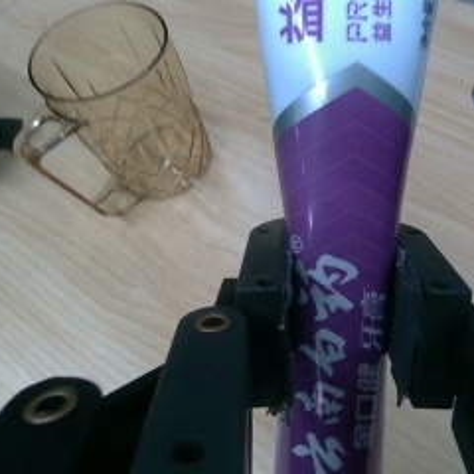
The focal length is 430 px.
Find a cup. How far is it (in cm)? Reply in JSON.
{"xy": [105, 64], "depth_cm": 27.4}
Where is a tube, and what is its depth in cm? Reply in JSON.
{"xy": [346, 48], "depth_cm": 7.4}
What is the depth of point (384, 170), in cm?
8.1
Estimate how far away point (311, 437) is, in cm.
9.4
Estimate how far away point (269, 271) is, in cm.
8.0
